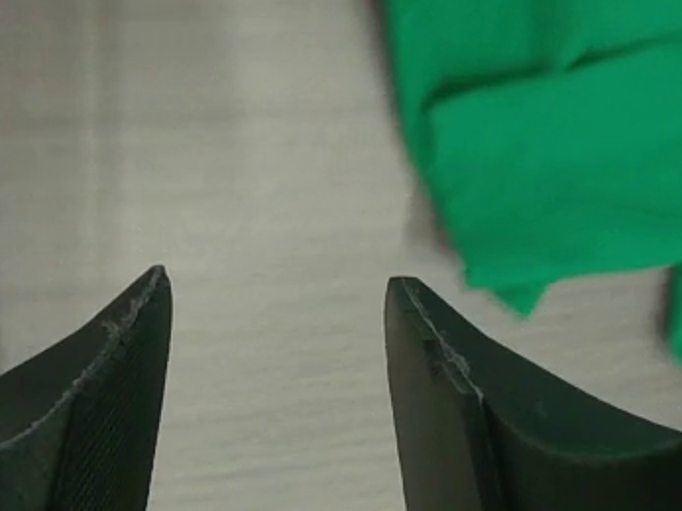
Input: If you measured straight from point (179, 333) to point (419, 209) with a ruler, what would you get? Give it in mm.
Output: 108
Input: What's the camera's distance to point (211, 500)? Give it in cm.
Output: 33.6
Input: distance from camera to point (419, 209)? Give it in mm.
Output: 315
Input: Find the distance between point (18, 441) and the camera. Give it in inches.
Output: 2.7
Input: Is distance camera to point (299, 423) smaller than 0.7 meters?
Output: Yes
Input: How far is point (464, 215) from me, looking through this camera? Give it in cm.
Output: 29.6
